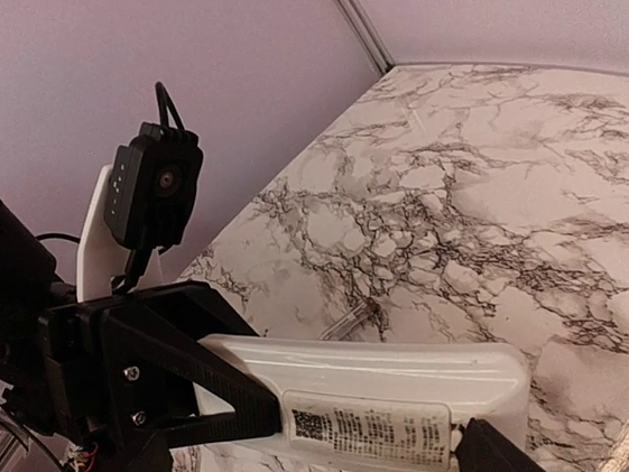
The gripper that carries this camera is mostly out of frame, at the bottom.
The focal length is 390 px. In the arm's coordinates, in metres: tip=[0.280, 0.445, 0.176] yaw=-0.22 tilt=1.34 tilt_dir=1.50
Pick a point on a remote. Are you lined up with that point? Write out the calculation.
Remote: at (406, 377)
Going straight down, the gripper lands at: (361, 470)
Gap right in the picture ≈ 0.025 m
Gap up in the picture ≈ 0.020 m
Picture right, in the arm's axes = (cos(yaw), sin(yaw)) = (cos(-0.22), sin(-0.22)) = (0.976, -0.218)
Picture up, in the arm's axes = (-sin(yaw), cos(yaw)) = (0.218, 0.976)
Move = gap right · picture right + gap up · picture up = 0.025 · (0.976, -0.218) + 0.020 · (0.218, 0.976) = (0.029, 0.014) m
New position = tip + move = (0.280, 0.445) + (0.029, 0.014) = (0.309, 0.459) m
Length of the move = √(0.029² + 0.014²) = 0.032 m
Lined up (within 0.02 m)? 0.032 ≥ 0.02, so no
